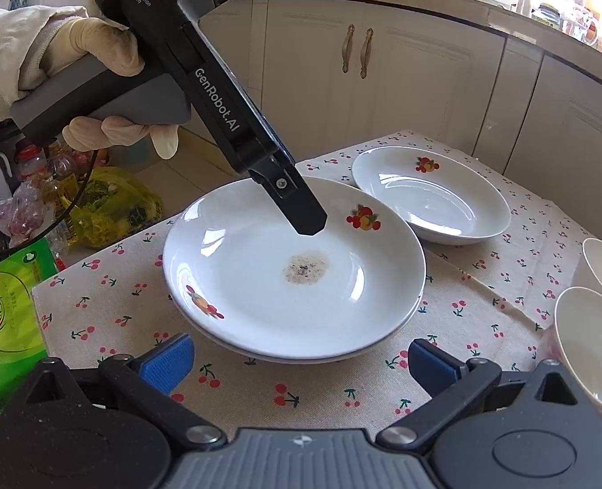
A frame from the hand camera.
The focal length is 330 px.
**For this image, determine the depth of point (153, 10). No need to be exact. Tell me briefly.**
The distance between the lens and point (153, 10) is 12 cm.

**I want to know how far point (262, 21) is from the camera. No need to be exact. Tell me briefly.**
From where the picture was taken, point (262, 21) is about 94 cm away.

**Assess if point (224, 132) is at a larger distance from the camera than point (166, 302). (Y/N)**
N.

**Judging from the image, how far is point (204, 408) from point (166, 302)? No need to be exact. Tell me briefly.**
The distance of point (204, 408) from point (166, 302) is about 9 cm.

